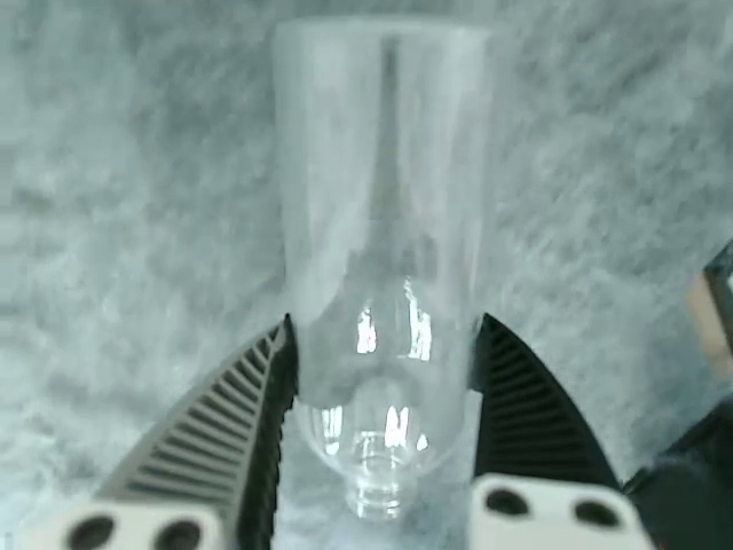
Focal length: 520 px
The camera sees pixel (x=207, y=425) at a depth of 3.7 inches.
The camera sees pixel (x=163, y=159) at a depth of 4.7 inches.
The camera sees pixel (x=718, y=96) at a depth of 4.6 inches.
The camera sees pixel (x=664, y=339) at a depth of 6.4 inches.
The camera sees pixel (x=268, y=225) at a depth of 5.2 inches.
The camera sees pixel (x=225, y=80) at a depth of 4.3 inches.
